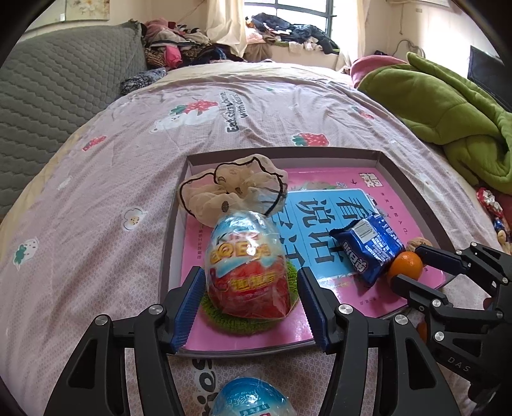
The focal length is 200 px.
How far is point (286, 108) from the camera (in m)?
0.413
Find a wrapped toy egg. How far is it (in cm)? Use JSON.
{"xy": [248, 265], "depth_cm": 11.0}
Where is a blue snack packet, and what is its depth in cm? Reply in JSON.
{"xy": [368, 248], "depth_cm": 15.4}
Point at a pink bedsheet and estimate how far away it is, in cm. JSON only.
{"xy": [96, 224], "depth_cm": 19.3}
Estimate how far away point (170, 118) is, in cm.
37.7
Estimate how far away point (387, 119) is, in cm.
42.0
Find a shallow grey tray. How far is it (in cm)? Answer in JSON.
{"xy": [412, 188], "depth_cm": 20.8}
